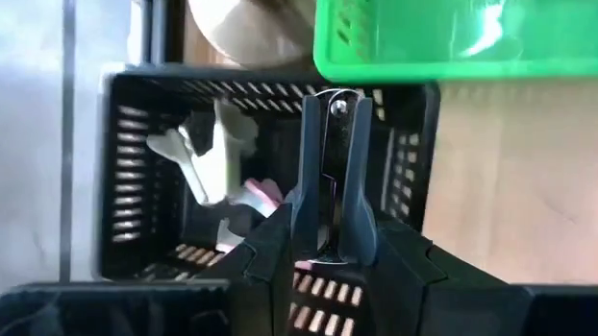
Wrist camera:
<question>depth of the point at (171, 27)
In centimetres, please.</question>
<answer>roughly 18.7 cm</answer>
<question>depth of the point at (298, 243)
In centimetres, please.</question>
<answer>roughly 8.7 cm</answer>
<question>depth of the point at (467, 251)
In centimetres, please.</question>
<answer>roughly 15.4 cm</answer>
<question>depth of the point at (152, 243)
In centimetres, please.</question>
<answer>roughly 18.5 cm</answer>
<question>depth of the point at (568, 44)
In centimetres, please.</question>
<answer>roughly 13.5 cm</answer>
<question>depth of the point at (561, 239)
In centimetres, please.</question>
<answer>roughly 14.1 cm</answer>
